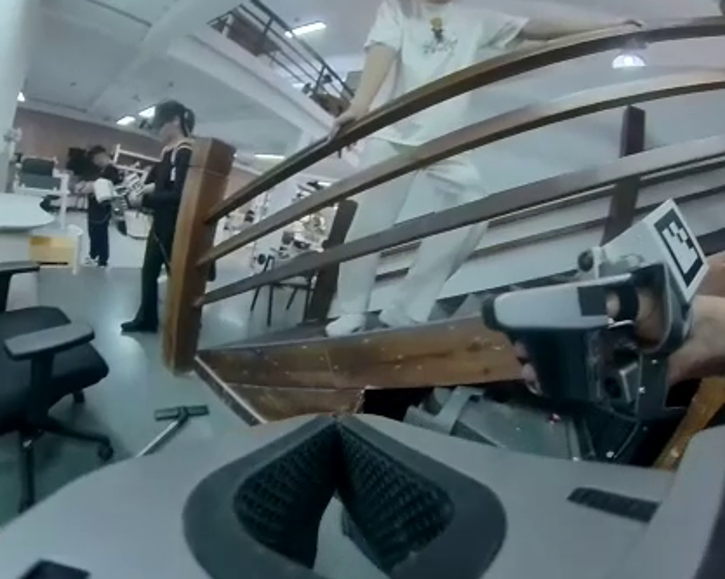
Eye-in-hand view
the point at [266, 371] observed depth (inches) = 44.7
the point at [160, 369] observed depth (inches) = 50.8
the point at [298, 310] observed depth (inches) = 121.6
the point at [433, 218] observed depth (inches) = 26.9
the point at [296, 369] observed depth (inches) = 41.6
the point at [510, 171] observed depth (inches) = 74.1
